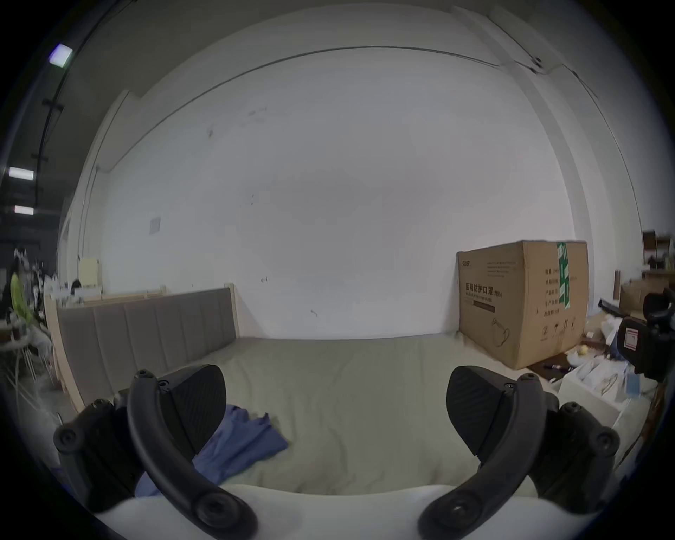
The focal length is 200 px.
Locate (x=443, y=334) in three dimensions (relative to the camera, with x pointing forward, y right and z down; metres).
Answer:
(1.054, 0.632, 0.382)

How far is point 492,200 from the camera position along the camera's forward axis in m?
1.050

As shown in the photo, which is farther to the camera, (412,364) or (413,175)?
(413,175)

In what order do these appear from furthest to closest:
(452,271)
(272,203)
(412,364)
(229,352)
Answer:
(272,203), (452,271), (229,352), (412,364)

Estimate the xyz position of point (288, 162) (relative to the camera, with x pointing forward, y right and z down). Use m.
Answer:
(1.253, -0.347, -0.765)

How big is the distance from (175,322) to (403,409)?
1032 mm

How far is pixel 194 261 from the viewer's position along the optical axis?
53.28 inches

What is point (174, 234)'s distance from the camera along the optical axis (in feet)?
4.543

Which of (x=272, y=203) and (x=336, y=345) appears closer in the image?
(x=336, y=345)

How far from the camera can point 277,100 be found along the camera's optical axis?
127.6 centimetres

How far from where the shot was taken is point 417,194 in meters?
1.133

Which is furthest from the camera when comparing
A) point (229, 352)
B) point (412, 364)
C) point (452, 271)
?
point (452, 271)

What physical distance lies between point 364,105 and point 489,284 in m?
1.471

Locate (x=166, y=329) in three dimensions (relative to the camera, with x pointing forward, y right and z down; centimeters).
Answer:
(67.9, -79.9, 27.2)

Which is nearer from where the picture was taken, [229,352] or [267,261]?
[229,352]

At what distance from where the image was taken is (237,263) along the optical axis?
1.301 metres

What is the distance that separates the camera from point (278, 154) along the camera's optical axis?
1.264 m

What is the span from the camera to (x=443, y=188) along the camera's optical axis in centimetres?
110.6

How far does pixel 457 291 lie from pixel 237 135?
2072 mm

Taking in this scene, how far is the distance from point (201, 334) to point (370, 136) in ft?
5.382

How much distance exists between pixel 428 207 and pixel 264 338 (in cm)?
138.0

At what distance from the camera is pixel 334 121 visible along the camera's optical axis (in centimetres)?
120.6

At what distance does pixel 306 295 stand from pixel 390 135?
1235 mm
